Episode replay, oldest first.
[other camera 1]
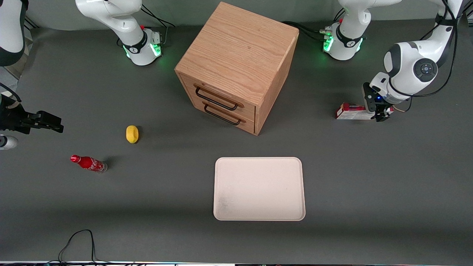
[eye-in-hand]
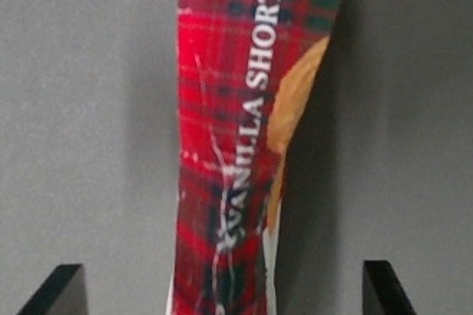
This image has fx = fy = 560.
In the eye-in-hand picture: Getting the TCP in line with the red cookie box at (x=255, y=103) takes 1.1 cm right and 6.0 cm up.
